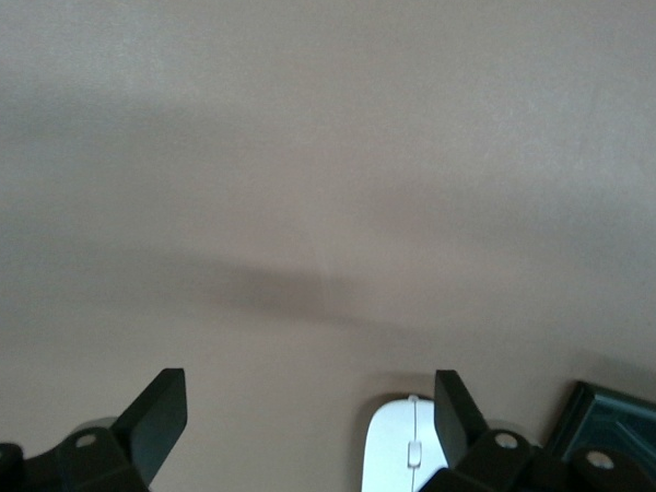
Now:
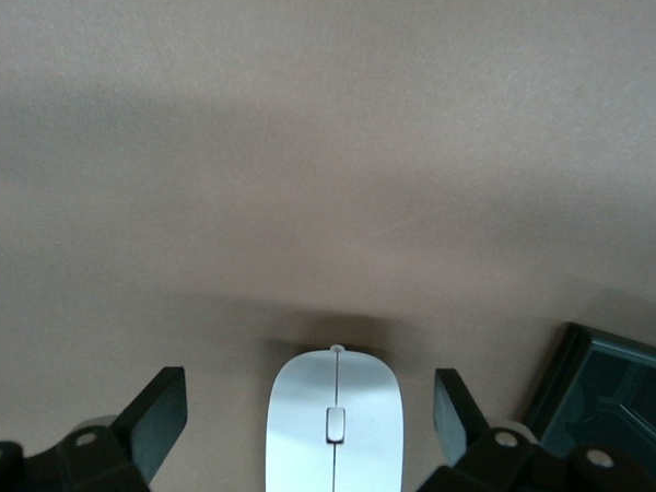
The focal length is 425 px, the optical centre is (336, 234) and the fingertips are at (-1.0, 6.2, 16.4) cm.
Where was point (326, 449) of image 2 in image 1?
[407, 471]
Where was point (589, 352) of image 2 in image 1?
[593, 402]
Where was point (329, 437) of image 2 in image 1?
[410, 463]
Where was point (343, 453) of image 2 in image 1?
[419, 474]
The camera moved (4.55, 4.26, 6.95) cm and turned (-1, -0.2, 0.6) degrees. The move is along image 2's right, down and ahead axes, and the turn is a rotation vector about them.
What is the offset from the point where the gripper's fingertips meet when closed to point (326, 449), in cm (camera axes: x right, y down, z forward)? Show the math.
Same point in image 1: (407, 471)
Lens distortion: small
With the camera's turn undone = (407, 471) rotated by (1, 0.2, -0.6) degrees = (410, 461)
Parallax in x = 410 - 326 = 84 px
Pixels from centre = 410 - 336 = 74 px
Depth = (focal length · move right - pixels from centre · move ahead) / parallax = (425 · 4.55 - 74 · 6.95) / 84 = (1933.75 - 514.3) / 84 = 1419.45 / 84 = 16.9 cm
Right of the camera = (x - centre x) · depth / focal length = (326 - 336) · 16.9 / 425 = -0.4 cm
Down from the camera = (y - centre y) · depth / focal length = (449 - 234) · 16.9 / 425 = 8.5 cm
Offset = (right, down, depth) - fingertips = (-0.4, 8.5, 16.9) - (-1.0, 6.2, 16.4) = (0.6, 2.3, 0.5) cm
Would closing now pinch that exact spot? no
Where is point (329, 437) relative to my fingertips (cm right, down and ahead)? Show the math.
Same point in image 1: (410, 463)
Lens distortion: small
With the camera's turn undone = (410, 463) rotated by (1, 0.2, -0.6) degrees = (413, 453)
Parallax in x = 413 - 329 = 84 px
Pixels from centre = 413 - 336 = 77 px
Depth = (focal length · move right - pixels from centre · move ahead) / parallax = (425 · 4.55 - 77 · 6.95) / 84 = (1933.75 - 535.15) / 84 = 1398.6 / 84 = 16.6 cm
Right of the camera = (x - centre x) · depth / focal length = (329 - 336) · 16.6 / 425 = -0.3 cm
Down from the camera = (y - centre y) · depth / focal length = (437 - 234) · 16.6 / 425 = 7.9 cm
Offset = (right, down, depth) - fingertips = (-0.3, 7.9, 16.6) - (-1.0, 6.2, 16.4) = (0.7, 1.7, 0.2) cm
Would closing now pinch that exact spot? no
